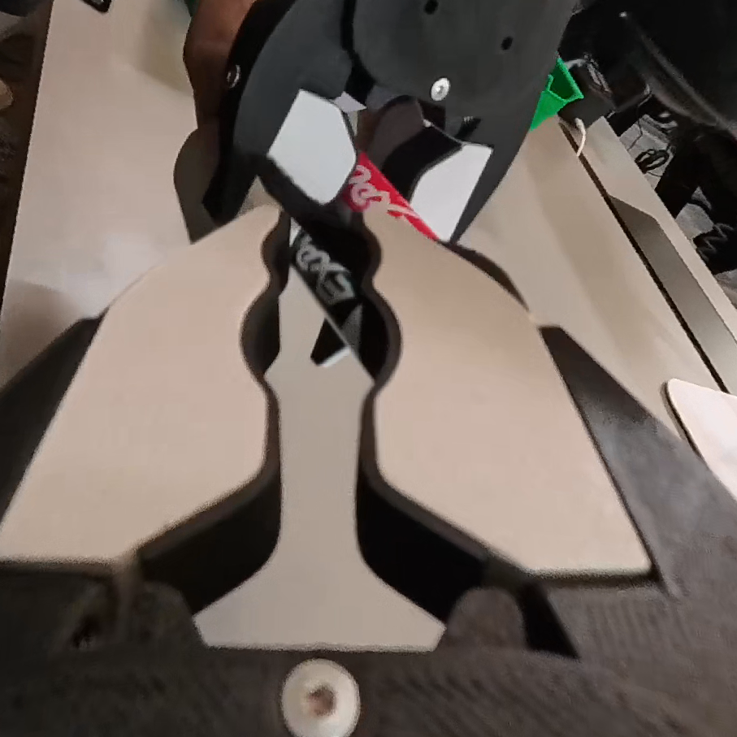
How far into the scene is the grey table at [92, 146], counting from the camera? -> 11 inches
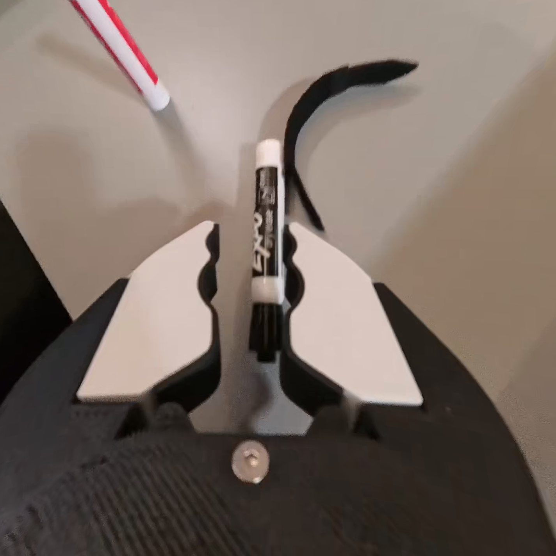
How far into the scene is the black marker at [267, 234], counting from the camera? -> 6 inches
